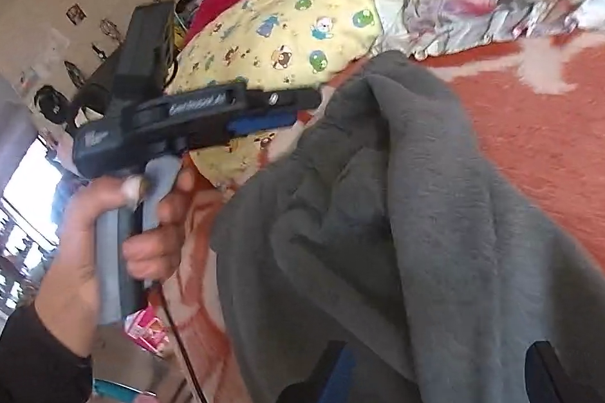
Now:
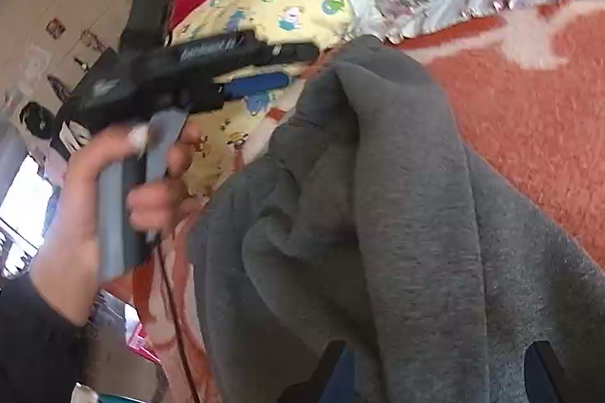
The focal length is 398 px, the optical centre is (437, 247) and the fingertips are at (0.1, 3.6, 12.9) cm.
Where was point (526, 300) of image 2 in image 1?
[529, 283]
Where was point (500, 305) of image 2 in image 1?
[507, 286]
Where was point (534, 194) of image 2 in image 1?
[540, 199]
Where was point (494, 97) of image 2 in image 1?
[509, 115]
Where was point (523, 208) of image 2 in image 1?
[531, 211]
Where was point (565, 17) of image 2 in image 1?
[575, 47]
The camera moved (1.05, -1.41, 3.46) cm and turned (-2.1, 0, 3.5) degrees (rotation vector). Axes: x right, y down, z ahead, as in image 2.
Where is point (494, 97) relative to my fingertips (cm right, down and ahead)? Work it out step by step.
Same point in image 1: (509, 115)
Lens distortion: small
With the camera's turn undone = (509, 115) rotated by (2.1, 0, -3.5) degrees = (501, 94)
Parallax in x = 501 - 494 = 7 px, too small to triangulate
Estimated depth ≈ 26.3 cm
Right of the camera ≈ 4.0 cm
Down from the camera ≈ -10.5 cm
Offset = (right, down, depth) - fingertips = (4.0, -10.5, 26.3) - (0.1, 3.6, 12.9) = (3.9, -14.1, 13.4) cm
Would closing now pinch that exact spot? no
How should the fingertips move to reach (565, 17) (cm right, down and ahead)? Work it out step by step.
Same point in image 1: (575, 47)
Lens distortion: too large to triangulate
Estimated depth ≈ 25.4 cm
Right of the camera ≈ 9.7 cm
Down from the camera ≈ -17.5 cm
Offset = (right, down, depth) - fingertips = (9.7, -17.5, 25.4) - (0.1, 3.6, 12.9) = (9.6, -21.1, 12.5) cm
Would closing now pinch that exact spot? no
